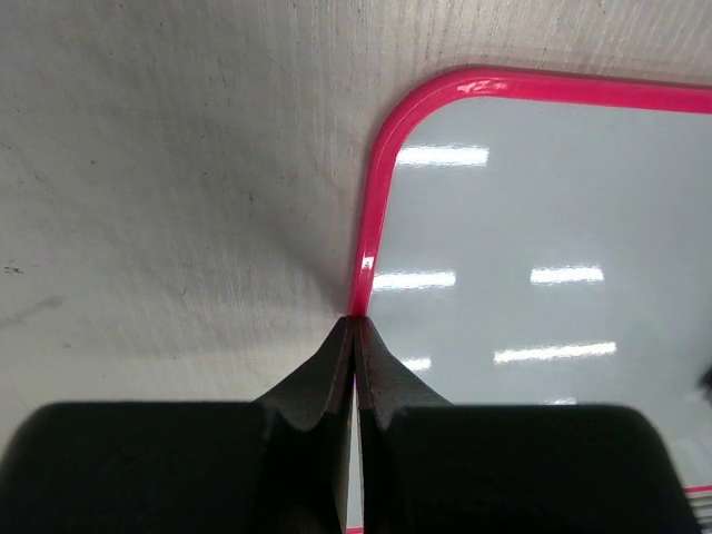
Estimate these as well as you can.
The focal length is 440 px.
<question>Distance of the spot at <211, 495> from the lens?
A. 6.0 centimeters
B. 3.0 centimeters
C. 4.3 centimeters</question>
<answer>B.</answer>
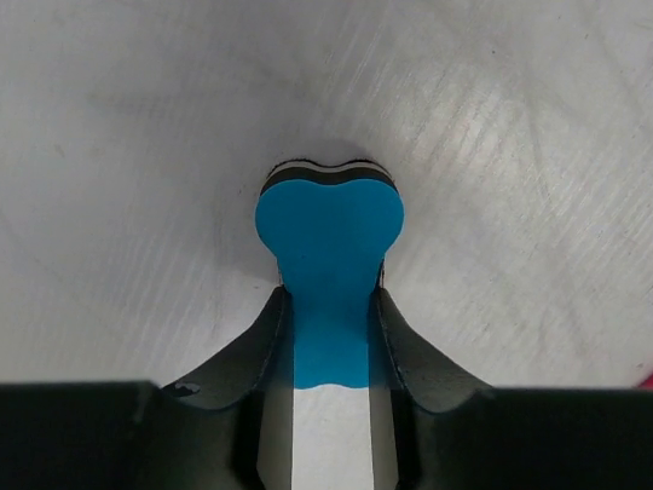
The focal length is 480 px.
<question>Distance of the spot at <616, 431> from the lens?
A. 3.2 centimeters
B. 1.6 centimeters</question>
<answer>A.</answer>
